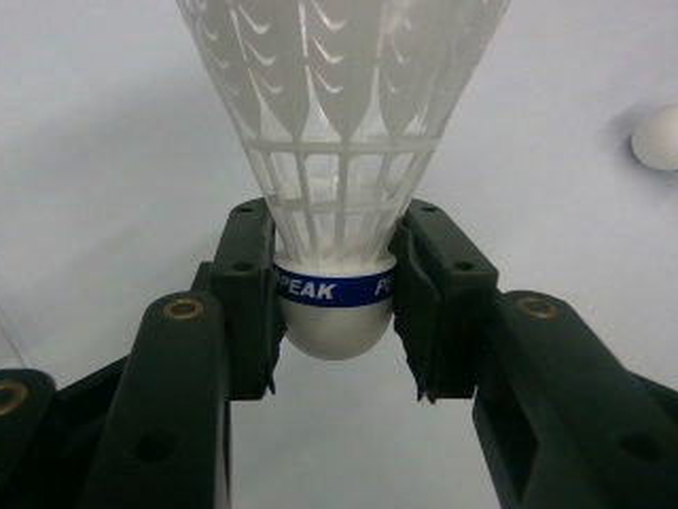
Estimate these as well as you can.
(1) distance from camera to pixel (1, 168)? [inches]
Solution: Maybe 5.9 in.
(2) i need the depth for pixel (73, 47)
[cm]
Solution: The depth is 16.3 cm.
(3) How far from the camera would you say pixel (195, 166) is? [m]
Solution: 0.166 m or so.
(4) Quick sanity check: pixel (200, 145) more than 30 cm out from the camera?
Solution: Nope.
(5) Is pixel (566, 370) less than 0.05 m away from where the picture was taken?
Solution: Nope.
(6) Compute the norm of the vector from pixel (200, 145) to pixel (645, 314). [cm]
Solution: ~18.8 cm
